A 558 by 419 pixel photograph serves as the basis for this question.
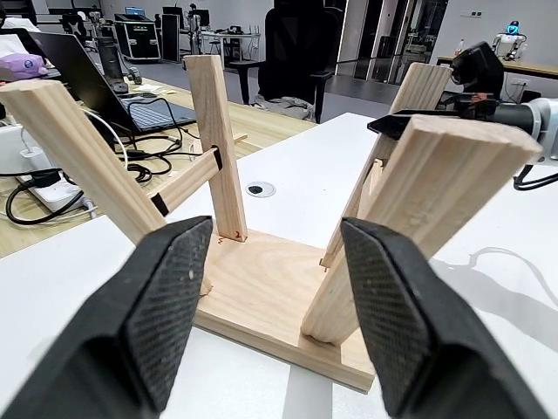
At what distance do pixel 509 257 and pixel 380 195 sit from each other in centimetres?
39.9

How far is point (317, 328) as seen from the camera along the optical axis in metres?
0.22

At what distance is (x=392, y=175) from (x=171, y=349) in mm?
93

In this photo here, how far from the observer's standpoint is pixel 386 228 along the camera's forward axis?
7.9 centimetres

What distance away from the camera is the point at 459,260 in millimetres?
367

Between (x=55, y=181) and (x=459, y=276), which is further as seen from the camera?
(x=55, y=181)

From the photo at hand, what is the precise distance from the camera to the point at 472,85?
0.807 feet

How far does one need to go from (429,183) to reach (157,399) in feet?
0.35

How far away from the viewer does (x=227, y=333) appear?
250 mm

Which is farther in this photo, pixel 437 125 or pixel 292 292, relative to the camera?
pixel 292 292

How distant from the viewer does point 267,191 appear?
0.49 metres

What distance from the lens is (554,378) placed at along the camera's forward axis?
0.24 m

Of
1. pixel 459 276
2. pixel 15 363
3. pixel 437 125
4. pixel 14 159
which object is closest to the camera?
pixel 437 125

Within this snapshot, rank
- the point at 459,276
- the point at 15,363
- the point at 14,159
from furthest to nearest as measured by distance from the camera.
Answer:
1. the point at 14,159
2. the point at 459,276
3. the point at 15,363

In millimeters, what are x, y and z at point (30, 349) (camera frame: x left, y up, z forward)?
(226, -123, 238)

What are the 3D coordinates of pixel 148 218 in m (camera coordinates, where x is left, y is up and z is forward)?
(0.075, -0.002, 0.153)

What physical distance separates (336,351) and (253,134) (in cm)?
65.3

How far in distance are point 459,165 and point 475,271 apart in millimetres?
345

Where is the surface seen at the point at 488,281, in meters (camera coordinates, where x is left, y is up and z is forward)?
(-0.271, -0.084, 0.338)

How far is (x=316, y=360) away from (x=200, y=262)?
18.7 centimetres

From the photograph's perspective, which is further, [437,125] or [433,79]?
[433,79]

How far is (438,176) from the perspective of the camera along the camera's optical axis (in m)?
0.10

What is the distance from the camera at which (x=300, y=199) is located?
0.48 meters
